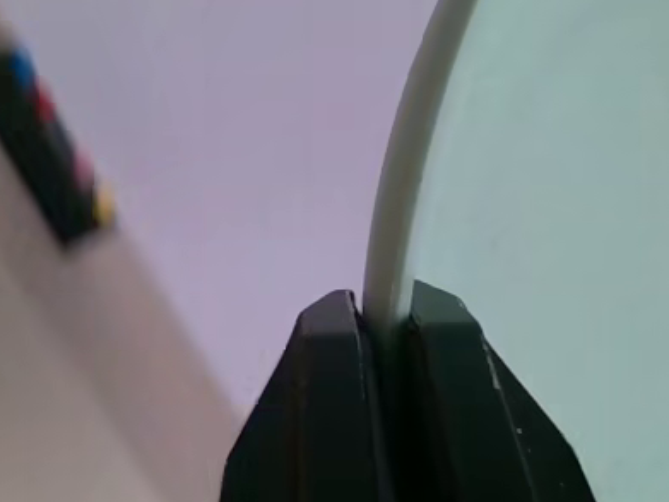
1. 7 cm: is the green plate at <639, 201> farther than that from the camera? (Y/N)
Y
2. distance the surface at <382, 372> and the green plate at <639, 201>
8.8 cm
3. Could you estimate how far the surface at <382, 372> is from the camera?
7.9 cm
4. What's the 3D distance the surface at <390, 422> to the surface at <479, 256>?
4.8 cm
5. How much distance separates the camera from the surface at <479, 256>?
11.7 cm
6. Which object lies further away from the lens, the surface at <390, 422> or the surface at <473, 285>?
the surface at <473, 285>
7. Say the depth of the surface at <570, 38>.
12.2 cm
